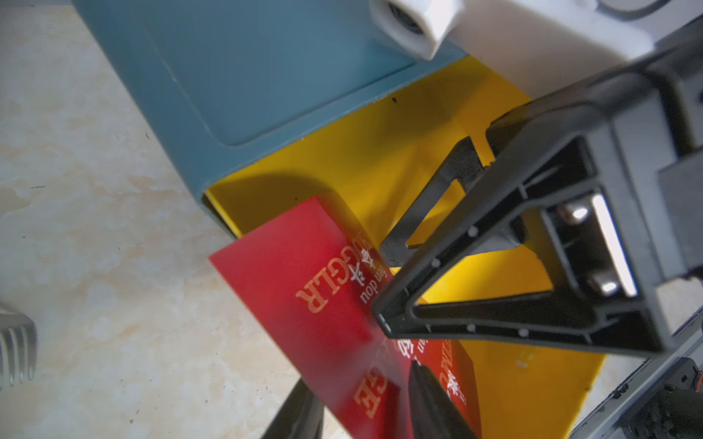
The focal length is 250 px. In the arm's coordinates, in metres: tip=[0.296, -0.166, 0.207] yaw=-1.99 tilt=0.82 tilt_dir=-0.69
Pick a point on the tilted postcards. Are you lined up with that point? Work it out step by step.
Tilted postcards: at (290, 273)
Where the gripper would land if it went straight down: (313, 336)
Error right in the picture ≈ -0.028 m
Error up in the picture ≈ 0.031 m
Picture right, in the arm's axes = (cos(yaw), sin(yaw)) = (cos(-1.99), sin(-1.99)) = (-0.407, -0.913)
Picture up, in the arm's axes = (-sin(yaw), cos(yaw)) = (0.913, -0.407)
Move = error right × picture right + error up × picture up = -0.028 × (-0.407, -0.913) + 0.031 × (0.913, -0.407) = (0.040, 0.013) m
Goal = tip + move = (0.296, -0.166) + (0.040, 0.013) = (0.336, -0.153) m
Length of the move = √(0.040² + 0.013²) = 0.042 m
Lined up (within 0.02 m)? 0.042 ≥ 0.02, so no
